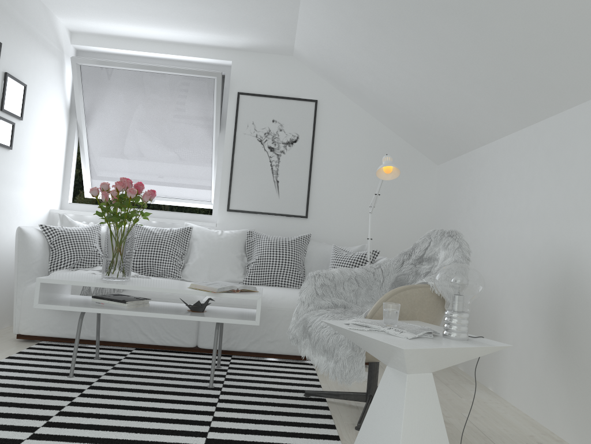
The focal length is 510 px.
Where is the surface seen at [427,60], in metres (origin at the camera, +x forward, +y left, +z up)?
(3.13, -0.81, 0.99)

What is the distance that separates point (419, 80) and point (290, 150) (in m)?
1.49

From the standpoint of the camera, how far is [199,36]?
4347 millimetres

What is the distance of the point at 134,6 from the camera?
12.7ft

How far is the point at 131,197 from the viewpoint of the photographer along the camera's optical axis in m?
2.81

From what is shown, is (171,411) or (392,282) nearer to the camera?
(171,411)

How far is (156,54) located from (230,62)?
663 millimetres

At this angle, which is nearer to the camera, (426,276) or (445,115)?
(426,276)

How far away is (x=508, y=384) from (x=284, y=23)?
2966mm

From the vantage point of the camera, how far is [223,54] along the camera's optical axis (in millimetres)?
4600

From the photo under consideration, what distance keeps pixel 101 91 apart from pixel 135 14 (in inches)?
33.5

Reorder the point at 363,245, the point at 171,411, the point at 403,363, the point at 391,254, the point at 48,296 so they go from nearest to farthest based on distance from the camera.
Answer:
the point at 403,363 < the point at 171,411 < the point at 48,296 < the point at 363,245 < the point at 391,254

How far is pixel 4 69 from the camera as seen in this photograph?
3.49 metres

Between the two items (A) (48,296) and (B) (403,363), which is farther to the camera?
(A) (48,296)

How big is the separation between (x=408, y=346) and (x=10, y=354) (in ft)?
8.34

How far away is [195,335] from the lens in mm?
3466

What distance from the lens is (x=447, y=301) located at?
1908 mm

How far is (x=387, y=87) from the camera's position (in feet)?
12.7

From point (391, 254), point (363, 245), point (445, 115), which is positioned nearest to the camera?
point (445, 115)

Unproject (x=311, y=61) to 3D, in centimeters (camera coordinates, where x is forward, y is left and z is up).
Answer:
(445, -14, 139)

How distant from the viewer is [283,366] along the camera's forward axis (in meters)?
3.36

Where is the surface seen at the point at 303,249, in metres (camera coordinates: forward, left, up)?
(4.12, -0.06, -0.22)

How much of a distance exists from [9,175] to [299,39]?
2.44 meters
